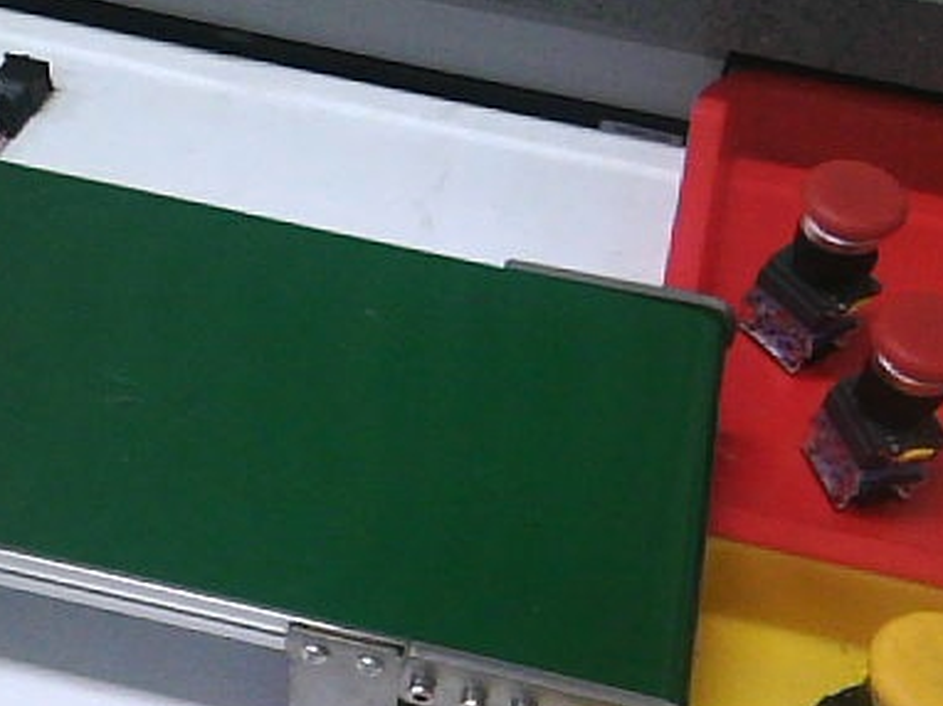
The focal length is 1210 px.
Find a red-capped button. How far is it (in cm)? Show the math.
Location: (857, 201)
Edges: (805, 202), (907, 202)
Span in pixels = 907 − 805 = 102 px
Physical span ≈ 3.5 cm
Depth = focal length × physical span ÷ span in pixels = 1210 × 3.5 ÷ 102 = 41.5 cm
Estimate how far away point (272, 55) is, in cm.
58.0
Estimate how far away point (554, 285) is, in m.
0.41
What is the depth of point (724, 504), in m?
0.45
